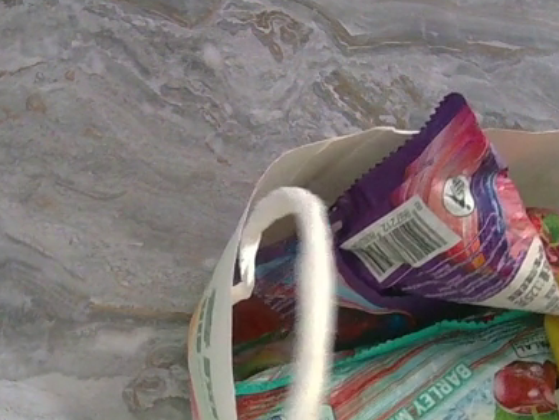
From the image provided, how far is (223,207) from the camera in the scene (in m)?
0.419

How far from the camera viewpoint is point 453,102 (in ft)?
0.514

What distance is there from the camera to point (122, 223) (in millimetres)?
389

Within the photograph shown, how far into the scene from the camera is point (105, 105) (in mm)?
416

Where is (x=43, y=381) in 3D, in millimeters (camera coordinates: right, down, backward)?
(-147, 107, -337)

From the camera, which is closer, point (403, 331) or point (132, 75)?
point (403, 331)

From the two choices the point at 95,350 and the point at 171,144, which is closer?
the point at 95,350

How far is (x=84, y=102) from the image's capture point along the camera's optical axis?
41.1cm

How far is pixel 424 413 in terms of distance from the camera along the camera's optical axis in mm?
193

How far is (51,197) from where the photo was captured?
0.379m

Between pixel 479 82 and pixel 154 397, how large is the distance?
411 mm

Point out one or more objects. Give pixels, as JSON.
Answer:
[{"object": "white cord handle", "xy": [315, 292]}]

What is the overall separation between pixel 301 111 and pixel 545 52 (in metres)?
0.293

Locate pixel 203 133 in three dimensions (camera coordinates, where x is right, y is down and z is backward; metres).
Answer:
(-0.058, -0.058, -0.435)

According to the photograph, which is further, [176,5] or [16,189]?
[176,5]

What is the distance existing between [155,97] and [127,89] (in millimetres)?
22

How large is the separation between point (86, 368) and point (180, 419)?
0.069 metres

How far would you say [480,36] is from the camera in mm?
573
